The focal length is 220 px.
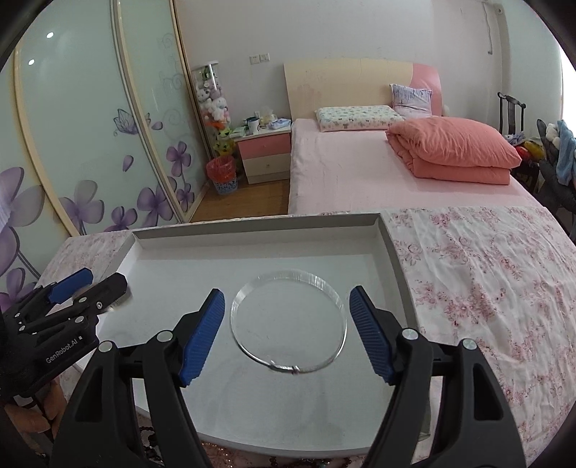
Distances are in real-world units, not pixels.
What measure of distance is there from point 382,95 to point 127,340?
2186 millimetres

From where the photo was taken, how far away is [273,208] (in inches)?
63.60

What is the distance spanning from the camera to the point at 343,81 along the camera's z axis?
1.537 meters

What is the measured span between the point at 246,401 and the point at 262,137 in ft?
5.868

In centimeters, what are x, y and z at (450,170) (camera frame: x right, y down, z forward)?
(75.0, -29.0, 79.1)

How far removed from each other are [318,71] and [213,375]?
2.041 m

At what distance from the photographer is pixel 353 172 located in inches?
38.68

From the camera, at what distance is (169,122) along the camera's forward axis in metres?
1.380

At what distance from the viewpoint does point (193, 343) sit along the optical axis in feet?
0.230

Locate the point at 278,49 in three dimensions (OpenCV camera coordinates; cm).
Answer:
(-7.5, -159.4, 143.6)

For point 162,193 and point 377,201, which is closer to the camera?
point 377,201

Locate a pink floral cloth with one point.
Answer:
(486,288)

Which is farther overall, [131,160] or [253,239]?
[131,160]

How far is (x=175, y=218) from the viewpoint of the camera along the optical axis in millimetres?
1541

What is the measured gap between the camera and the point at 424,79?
4.537 ft

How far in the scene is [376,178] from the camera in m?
0.923

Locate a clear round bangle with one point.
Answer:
(288, 322)

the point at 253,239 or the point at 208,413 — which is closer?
the point at 208,413

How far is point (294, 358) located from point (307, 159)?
111.4 cm
